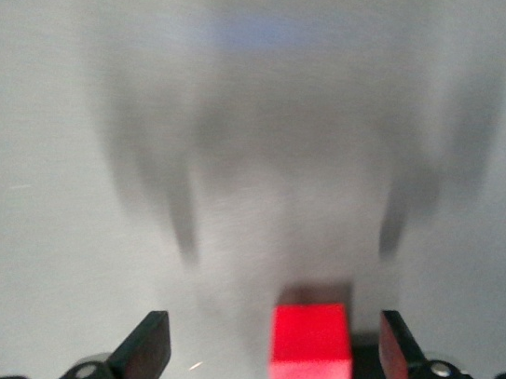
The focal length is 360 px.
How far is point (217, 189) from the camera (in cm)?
15.5
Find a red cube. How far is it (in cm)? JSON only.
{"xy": [310, 365], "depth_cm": 14.9}
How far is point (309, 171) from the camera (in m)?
0.153
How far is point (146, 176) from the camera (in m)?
0.150
